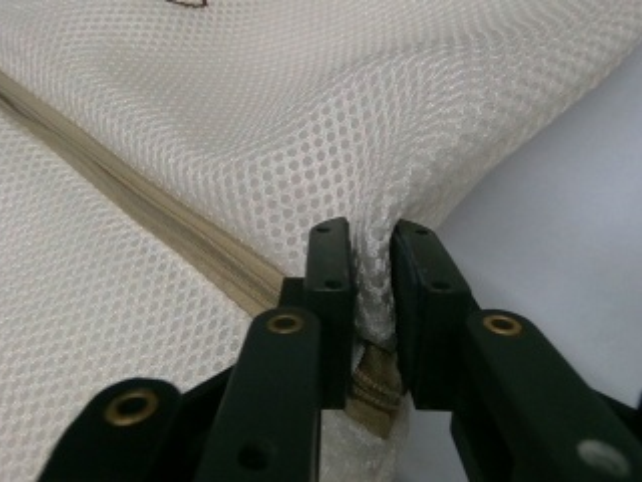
How far is pixel x=446, y=227 from me, looking through this camera? Report lengths in millimetres.
130 mm
Tell me the distance from the viewpoint to pixel x=303, y=354. Report lengths in millimetres.
63 mm
Give me the range from the camera to pixel x=147, y=39. Report lengths in millimetres.
195 mm
depth from camera for pixel x=65, y=155
Report lengths in millimetres.
181 mm
Estimate the distance that separates pixel x=53, y=217 and pixel x=147, y=39. Report lengths in millimetres.
89 mm
Is pixel x=53, y=217 in excess of 100 mm from the lens? Reply YES or NO.
YES
What's the camera's distance to pixel x=346, y=260? Report lengths in millimetres.
87 mm
What is the depth value of pixel x=370, y=239? Report lengths in millimetres.
99 mm
